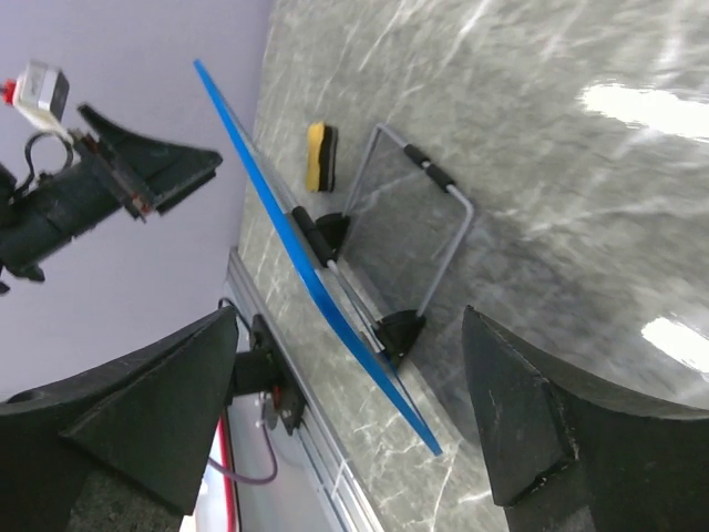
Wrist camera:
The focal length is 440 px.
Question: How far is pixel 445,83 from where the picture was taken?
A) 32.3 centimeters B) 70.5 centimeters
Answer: A

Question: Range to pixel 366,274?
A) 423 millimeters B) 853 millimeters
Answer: A

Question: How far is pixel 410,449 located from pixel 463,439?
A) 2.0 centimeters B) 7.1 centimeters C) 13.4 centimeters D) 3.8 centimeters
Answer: B

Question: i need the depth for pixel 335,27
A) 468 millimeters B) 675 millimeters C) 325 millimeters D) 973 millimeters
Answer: A

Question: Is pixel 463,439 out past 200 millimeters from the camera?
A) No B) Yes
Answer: B

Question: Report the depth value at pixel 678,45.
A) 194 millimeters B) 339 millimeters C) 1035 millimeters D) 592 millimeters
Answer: A

